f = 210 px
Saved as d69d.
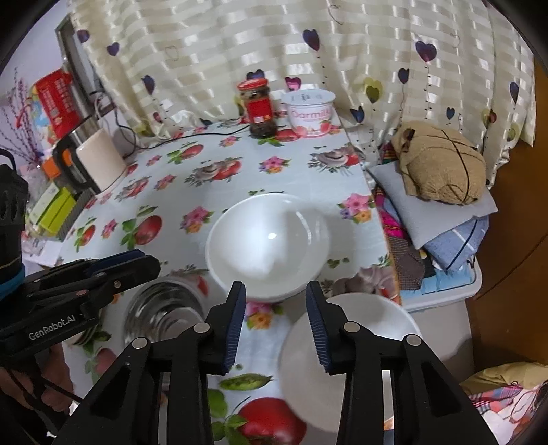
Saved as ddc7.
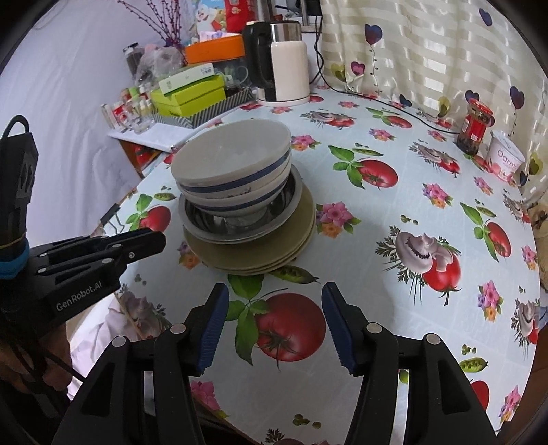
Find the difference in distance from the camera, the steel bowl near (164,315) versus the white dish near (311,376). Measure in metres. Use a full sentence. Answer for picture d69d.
The depth gap between the white dish near (311,376) and the farther steel bowl near (164,315) is 0.093 metres.
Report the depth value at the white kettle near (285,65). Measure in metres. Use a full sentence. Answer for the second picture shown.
From the lens, the white kettle near (285,65) is about 0.379 metres away.
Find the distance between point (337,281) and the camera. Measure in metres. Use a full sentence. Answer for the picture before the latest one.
From the look of it, point (337,281) is 0.220 metres from the camera.
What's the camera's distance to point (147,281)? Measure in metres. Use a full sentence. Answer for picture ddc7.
The z-distance from the camera to point (147,281) is 0.227 metres.
